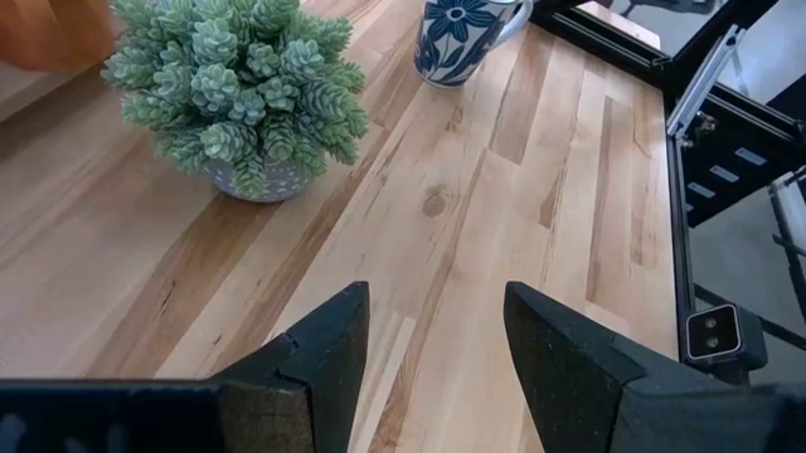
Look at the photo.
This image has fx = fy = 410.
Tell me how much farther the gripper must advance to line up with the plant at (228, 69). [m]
Around 0.135 m forward.
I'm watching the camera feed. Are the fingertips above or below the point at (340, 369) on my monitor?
The fingertips appear above the point at (340, 369) in the photo.
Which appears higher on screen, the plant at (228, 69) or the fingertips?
In the picture, the plant at (228, 69) appears higher than the fingertips.
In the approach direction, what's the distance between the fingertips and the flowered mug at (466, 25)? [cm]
33.3 cm or so.
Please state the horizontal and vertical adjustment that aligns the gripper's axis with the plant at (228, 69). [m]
Move the gripper 0.105 m left and 0.062 m up.
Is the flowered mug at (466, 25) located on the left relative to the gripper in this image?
No.
